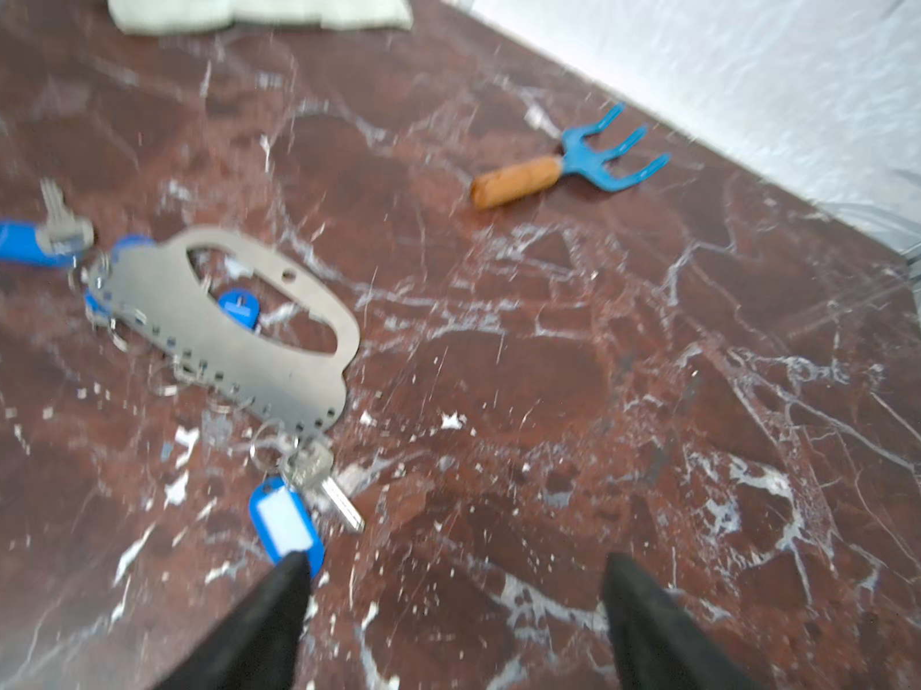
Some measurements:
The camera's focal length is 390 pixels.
The gap between the jaw tips and the key tag at [280, 516] is about 5.2 inches.
